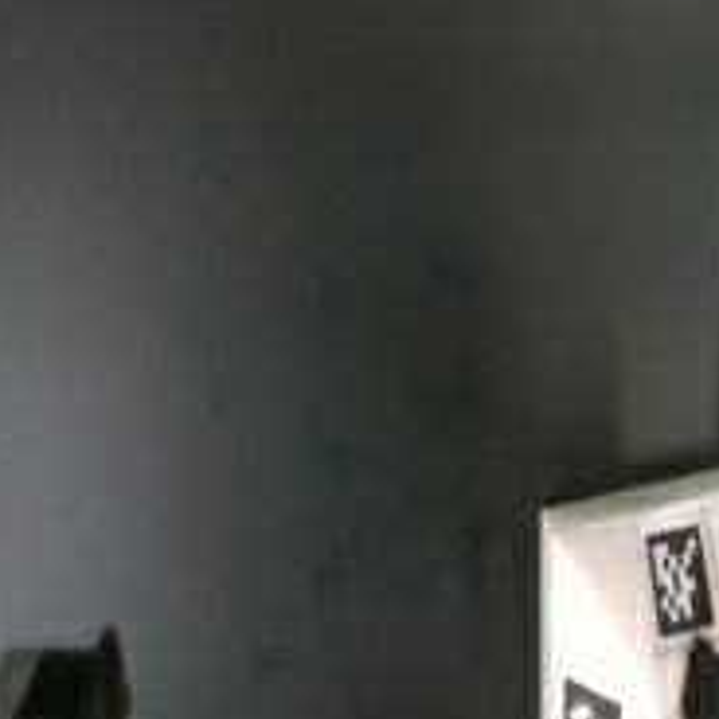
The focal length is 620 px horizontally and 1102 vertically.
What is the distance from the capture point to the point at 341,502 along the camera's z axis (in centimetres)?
21.8

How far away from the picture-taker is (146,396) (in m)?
0.204

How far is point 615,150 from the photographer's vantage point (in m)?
0.203

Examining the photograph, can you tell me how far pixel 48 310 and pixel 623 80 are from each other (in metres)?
0.187

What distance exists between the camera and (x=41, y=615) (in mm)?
216

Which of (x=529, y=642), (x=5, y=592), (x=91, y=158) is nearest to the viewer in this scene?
(x=91, y=158)

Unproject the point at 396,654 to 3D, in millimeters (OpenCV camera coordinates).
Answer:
(14, 62, 232)

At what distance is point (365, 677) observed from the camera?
23.2 centimetres

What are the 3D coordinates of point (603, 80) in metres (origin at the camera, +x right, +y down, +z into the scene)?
(0.078, -0.050, 0.198)

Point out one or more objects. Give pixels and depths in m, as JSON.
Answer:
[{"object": "marker board", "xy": [662, 599], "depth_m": 0.213}]

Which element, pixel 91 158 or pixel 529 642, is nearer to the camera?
pixel 91 158

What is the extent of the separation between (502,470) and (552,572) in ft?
0.088

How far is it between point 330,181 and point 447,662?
0.113 m

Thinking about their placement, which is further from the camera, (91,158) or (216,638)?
(216,638)

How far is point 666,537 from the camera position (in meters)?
0.217

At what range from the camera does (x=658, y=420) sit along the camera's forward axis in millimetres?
223

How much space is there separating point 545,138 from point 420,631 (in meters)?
0.109

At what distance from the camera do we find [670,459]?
227mm
